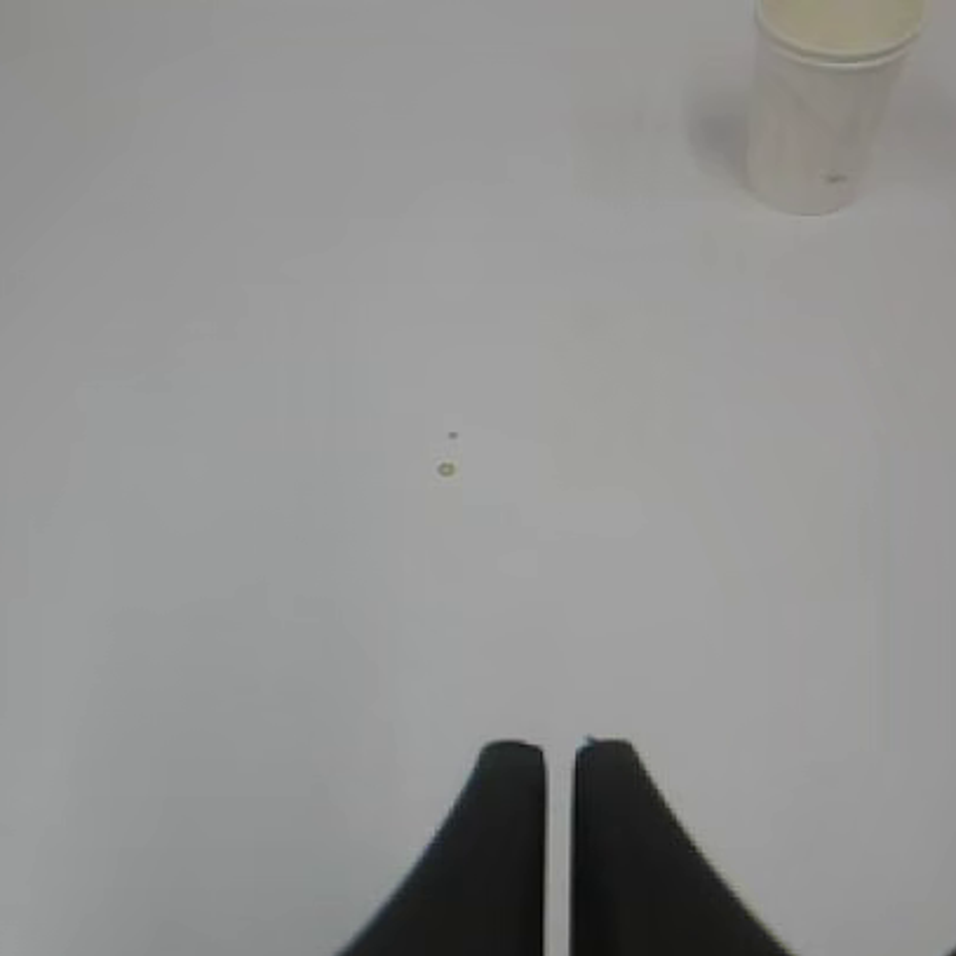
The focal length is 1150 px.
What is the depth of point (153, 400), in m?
0.472
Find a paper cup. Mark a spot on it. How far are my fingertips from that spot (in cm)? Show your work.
Where the fingertips would meet: pixel (560, 830), depth ≈ 12.0 cm
Paper cup: pixel (827, 52), depth ≈ 47.3 cm
Ahead = object depth - fingertip depth = 47.3 - 12.0 = 35.3 cm
Right of the fingertips ≈ 11.5 cm
Down from the fingertips ≈ -22.4 cm
Distance = √(ahead² + right² + down²) = √(35.3² + 11.5² + (-22.4)²) = 43.4 cm
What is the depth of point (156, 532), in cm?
43.3
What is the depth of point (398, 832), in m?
0.365
